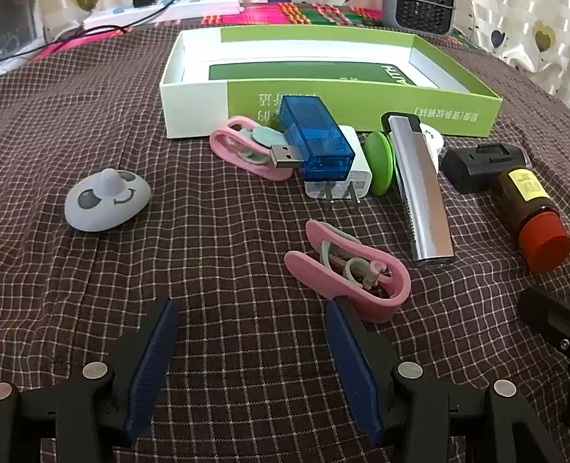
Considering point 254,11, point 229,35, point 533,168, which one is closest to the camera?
point 533,168

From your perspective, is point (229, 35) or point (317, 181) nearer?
point (317, 181)

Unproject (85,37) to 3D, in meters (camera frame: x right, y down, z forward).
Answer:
(-0.309, -0.308, 0.399)

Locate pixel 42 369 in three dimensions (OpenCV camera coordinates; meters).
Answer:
(-0.087, 0.053, 0.093)

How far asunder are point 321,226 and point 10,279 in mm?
146

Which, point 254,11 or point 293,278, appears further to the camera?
point 254,11

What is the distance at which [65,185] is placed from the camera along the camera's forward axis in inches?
6.28

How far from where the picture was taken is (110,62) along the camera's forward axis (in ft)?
0.955

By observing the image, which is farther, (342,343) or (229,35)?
(229,35)

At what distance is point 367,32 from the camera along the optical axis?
0.289 meters

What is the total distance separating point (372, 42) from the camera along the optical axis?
0.297m

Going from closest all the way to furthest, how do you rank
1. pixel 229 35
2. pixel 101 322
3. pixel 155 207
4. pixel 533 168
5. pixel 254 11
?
pixel 101 322 < pixel 155 207 < pixel 533 168 < pixel 229 35 < pixel 254 11

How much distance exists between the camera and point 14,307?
0.113 metres

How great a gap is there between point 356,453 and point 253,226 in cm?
10.3

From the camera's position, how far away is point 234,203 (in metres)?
0.163

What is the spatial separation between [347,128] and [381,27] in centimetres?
34.7

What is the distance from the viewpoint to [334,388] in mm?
107

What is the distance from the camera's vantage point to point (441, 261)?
14.0cm

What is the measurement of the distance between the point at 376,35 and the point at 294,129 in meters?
0.225

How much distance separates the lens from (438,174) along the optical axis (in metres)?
0.191

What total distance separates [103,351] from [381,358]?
0.095 meters

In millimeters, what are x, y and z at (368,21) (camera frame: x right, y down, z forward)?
(146, -341, 465)

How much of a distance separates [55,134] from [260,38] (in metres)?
0.202
